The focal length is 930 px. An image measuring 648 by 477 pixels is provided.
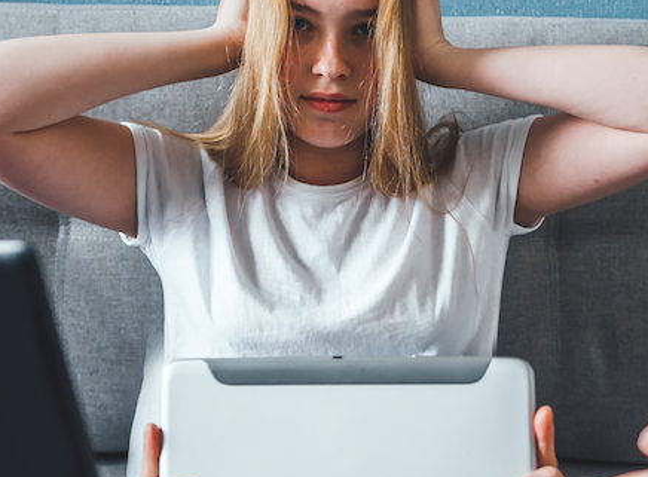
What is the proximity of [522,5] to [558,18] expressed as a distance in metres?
0.18

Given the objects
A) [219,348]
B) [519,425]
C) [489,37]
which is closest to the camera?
[519,425]

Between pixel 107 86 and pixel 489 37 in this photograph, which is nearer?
pixel 107 86

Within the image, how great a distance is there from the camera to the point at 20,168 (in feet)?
3.91

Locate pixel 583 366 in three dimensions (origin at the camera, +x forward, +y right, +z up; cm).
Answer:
(139, 39, -19)

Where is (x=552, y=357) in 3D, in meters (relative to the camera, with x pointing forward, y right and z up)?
(1.38, 0.34, -0.18)

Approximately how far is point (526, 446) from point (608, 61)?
23.1 inches

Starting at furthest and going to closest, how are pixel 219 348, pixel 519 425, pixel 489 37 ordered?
pixel 489 37
pixel 219 348
pixel 519 425

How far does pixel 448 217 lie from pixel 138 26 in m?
0.55

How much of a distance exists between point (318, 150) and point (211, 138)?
5.8 inches

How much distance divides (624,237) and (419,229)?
0.37m

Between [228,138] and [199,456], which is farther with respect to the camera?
[228,138]

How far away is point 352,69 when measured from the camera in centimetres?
121

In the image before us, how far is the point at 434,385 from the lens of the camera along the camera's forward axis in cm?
79

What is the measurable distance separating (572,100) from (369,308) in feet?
1.22

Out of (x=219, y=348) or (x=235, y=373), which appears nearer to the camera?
(x=235, y=373)

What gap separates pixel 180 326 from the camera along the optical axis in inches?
48.7

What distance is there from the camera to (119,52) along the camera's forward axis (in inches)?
47.0

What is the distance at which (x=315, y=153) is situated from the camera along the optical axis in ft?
4.31

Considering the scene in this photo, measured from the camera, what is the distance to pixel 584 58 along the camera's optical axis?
119 cm

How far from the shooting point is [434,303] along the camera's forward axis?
1.20m

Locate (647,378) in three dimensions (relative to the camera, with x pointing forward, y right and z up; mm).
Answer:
(1384, 490, -212)

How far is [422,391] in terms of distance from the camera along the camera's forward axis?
31.1 inches
